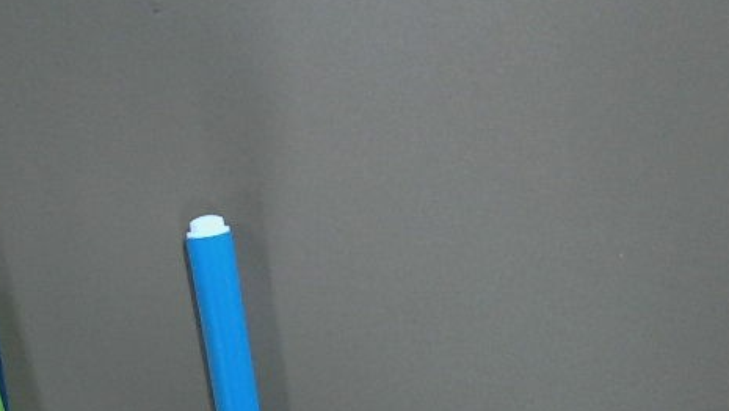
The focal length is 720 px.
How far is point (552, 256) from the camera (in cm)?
27.0
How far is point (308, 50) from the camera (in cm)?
25.4
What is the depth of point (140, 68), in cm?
25.2
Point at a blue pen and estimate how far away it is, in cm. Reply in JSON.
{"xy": [207, 239], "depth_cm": 24.8}
